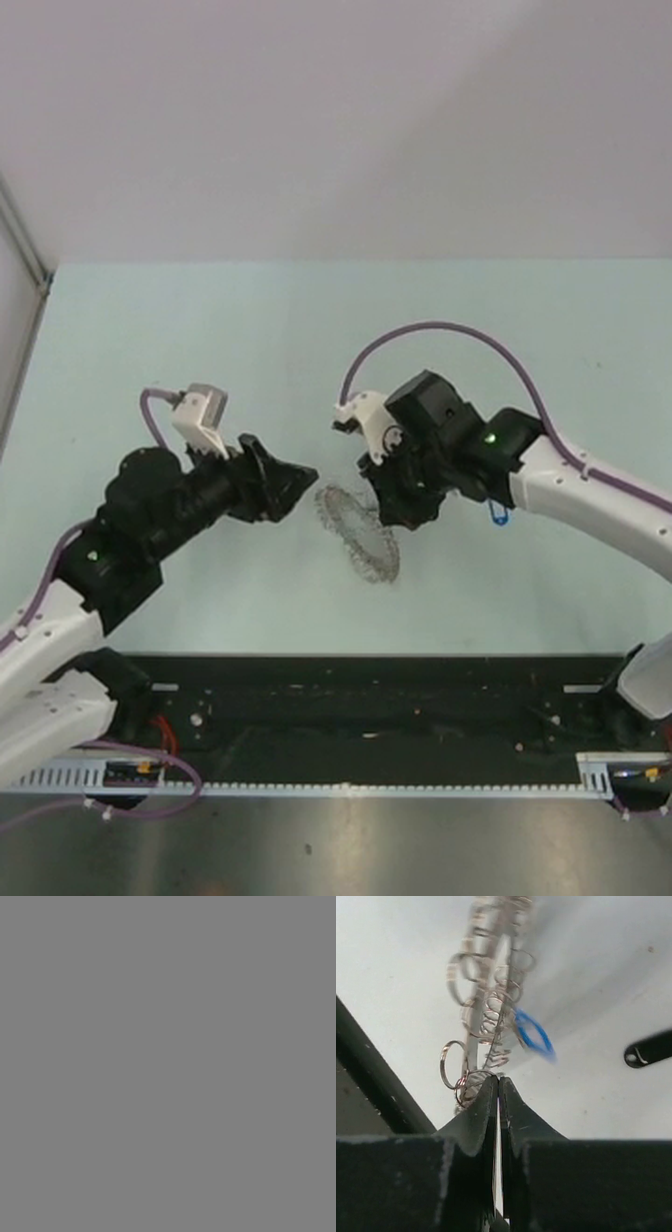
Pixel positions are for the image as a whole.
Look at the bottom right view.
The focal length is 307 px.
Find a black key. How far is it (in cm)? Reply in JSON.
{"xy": [654, 1048], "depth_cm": 24.4}
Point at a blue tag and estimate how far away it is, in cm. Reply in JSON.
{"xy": [533, 1034], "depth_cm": 26.3}
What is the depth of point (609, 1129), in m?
0.27
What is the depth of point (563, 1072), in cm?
26.8
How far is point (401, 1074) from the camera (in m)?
0.30
